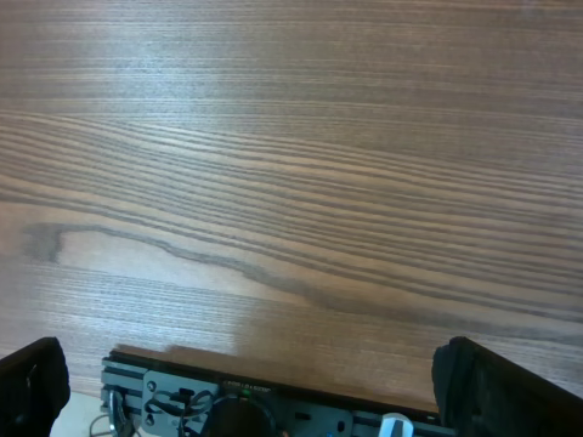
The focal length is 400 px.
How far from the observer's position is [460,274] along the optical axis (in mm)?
353

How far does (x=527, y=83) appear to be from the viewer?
0.33 meters

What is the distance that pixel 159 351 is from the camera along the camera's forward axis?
0.39 metres

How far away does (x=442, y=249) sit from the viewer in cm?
35.2

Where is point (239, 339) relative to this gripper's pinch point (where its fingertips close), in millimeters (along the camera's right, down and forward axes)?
(-42, 84, 286)

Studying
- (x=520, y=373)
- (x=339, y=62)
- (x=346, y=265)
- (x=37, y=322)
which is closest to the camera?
(x=520, y=373)

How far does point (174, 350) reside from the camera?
389mm

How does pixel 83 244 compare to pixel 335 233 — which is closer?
pixel 335 233

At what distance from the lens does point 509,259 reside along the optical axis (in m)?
0.35

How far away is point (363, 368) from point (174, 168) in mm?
258

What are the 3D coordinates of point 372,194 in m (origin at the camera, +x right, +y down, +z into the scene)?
(0.069, -0.021, 0.351)

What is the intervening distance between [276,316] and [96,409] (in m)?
0.23

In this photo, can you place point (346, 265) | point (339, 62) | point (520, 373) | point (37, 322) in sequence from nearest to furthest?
1. point (520, 373)
2. point (339, 62)
3. point (346, 265)
4. point (37, 322)

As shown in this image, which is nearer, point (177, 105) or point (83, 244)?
point (177, 105)

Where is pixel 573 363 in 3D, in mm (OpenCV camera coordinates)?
(240, 124, 354)

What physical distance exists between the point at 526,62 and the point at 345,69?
0.462 feet

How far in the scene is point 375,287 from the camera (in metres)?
0.36

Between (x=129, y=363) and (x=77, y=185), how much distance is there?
0.611 feet

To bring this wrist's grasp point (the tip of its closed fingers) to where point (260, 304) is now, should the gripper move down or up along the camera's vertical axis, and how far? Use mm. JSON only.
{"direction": "down", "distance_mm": 47}

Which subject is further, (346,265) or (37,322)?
(37,322)

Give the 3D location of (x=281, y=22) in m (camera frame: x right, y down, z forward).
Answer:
(-0.009, -0.169, 0.339)

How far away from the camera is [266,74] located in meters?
0.35

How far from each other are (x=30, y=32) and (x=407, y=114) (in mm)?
363

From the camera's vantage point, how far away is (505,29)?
32.5 centimetres

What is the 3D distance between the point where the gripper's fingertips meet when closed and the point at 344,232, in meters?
0.27

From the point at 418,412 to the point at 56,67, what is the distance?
1.551ft

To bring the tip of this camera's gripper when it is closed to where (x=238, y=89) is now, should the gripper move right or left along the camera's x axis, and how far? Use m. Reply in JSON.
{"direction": "left", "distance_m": 0.038}
